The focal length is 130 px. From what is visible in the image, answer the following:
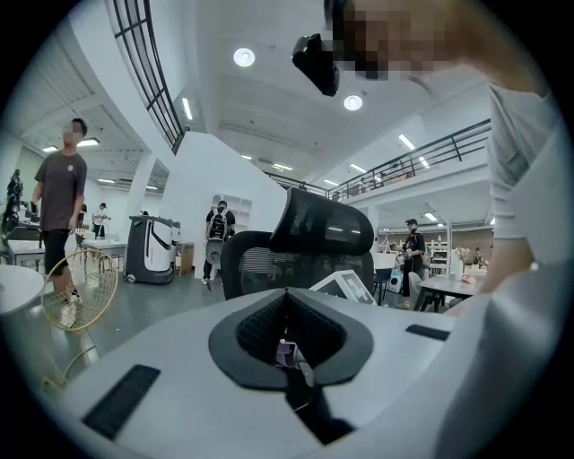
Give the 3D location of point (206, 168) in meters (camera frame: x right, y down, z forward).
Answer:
(-1.943, -1.419, 2.876)

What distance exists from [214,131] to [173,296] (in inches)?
253.87

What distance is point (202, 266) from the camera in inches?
96.31

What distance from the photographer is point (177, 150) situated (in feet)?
8.835

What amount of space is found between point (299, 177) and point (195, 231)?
7345mm

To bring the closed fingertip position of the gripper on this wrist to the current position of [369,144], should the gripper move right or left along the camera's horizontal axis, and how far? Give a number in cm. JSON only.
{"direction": "right", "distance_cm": 325.6}

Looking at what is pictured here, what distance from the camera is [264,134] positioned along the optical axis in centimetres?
562.4

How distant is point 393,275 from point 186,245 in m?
4.572

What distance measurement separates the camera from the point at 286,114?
4.444 metres

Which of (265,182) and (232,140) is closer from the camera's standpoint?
(265,182)

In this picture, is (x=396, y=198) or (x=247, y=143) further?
(x=247, y=143)

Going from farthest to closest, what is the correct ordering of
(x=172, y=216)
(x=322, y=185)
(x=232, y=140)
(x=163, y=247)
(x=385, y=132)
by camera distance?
(x=322, y=185) → (x=232, y=140) → (x=385, y=132) → (x=172, y=216) → (x=163, y=247)

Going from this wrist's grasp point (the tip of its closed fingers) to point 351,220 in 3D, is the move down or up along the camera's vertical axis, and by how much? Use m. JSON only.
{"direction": "up", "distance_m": 0.069}

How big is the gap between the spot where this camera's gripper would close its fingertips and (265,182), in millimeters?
3500

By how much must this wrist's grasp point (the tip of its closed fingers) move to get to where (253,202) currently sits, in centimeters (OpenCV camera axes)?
(-80.4, -63.2, 306.9)

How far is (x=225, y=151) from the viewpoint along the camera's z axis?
3065 mm

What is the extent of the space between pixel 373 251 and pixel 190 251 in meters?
4.510

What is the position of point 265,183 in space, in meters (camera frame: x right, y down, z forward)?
(-0.548, -1.100, 3.356)

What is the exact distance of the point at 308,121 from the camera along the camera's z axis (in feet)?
15.069

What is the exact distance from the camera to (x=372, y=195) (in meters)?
3.467

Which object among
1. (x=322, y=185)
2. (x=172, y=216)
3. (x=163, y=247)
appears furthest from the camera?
(x=322, y=185)

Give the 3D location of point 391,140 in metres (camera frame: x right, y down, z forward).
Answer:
(4.206, -3.444, 4.055)

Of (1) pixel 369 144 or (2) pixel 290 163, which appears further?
(2) pixel 290 163

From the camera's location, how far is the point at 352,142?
4.758m

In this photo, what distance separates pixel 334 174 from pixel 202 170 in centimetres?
684.6

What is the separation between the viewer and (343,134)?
476.7 centimetres

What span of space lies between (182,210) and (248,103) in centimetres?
467.3
